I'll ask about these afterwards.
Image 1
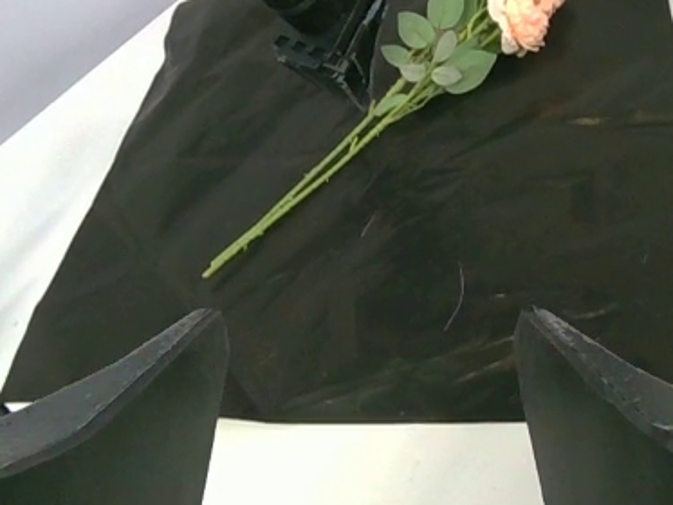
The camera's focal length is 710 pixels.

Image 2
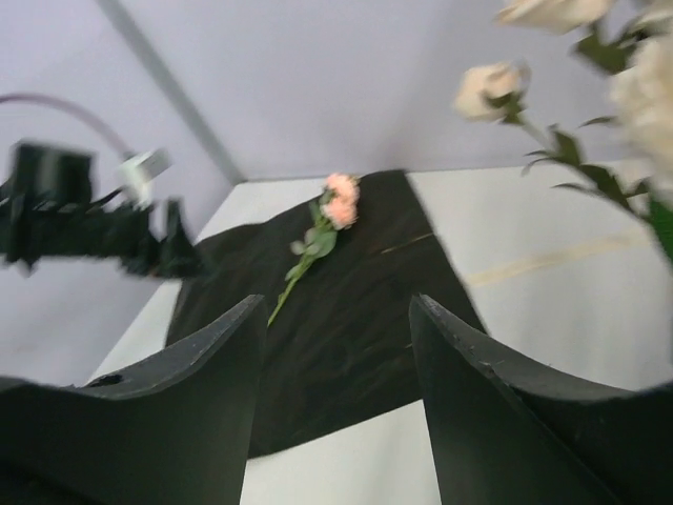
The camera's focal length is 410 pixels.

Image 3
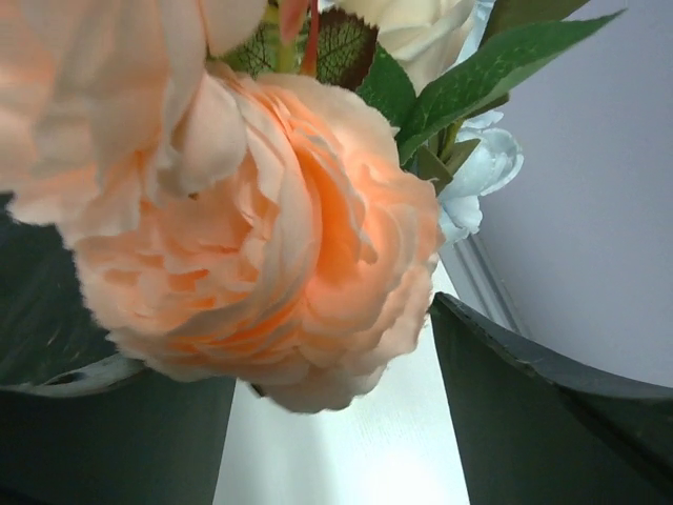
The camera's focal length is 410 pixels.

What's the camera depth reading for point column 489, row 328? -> Approximately 105 mm.
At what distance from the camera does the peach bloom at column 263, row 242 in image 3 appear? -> Approximately 64 mm.
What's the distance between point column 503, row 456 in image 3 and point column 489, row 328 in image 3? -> Approximately 30 mm.
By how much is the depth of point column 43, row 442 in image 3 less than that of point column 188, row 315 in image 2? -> 760 mm.
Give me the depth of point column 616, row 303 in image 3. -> Approximately 372 mm.
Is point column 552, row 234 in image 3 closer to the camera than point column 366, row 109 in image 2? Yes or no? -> Yes.
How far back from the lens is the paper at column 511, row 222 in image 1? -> Approximately 557 mm.
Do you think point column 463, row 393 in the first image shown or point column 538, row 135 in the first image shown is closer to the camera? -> Point column 463, row 393 in the first image shown.
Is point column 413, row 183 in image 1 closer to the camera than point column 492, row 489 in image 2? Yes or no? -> No.
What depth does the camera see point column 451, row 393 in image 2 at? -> Approximately 95 mm.
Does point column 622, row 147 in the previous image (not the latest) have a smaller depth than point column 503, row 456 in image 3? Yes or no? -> No.
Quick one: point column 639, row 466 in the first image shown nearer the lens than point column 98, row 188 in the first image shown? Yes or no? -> Yes.
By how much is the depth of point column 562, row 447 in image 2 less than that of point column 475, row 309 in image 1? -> 470 mm.
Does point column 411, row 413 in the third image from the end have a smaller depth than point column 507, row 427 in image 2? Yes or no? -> No.
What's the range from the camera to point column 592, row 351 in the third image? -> Approximately 413 mm.
